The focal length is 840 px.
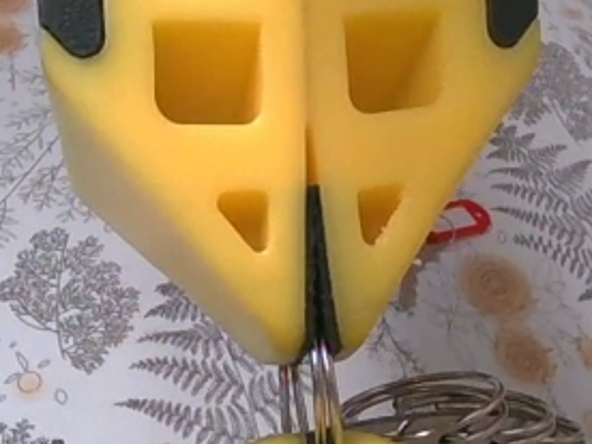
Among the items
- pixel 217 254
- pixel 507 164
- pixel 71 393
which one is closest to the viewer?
pixel 217 254

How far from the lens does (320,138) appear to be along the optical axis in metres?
0.083

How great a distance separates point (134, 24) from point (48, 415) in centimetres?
27.2

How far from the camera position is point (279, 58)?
8.1 centimetres

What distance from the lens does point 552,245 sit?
1.474 ft

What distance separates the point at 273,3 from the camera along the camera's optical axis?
8.1cm

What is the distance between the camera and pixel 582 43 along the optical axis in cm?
60.7

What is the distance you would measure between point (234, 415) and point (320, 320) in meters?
0.266

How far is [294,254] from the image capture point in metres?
0.082

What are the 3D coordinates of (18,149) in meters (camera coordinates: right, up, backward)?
(-0.136, 0.036, -0.411)

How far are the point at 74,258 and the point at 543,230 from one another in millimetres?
248

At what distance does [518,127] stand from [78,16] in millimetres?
469

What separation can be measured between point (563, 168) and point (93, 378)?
0.304 meters

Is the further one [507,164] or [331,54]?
[507,164]

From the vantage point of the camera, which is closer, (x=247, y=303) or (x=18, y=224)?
(x=247, y=303)

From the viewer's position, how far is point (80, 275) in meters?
0.368

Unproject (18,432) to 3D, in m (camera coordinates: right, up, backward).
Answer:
(-0.102, -0.077, -0.316)

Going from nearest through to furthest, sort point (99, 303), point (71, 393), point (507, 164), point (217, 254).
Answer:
1. point (217, 254)
2. point (71, 393)
3. point (99, 303)
4. point (507, 164)

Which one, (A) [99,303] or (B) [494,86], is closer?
(B) [494,86]

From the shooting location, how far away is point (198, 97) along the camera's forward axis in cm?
8.9

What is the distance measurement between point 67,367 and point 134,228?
262 millimetres

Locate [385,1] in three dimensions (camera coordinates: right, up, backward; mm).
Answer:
(9, 22, -84)

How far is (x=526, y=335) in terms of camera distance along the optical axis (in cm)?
40.2
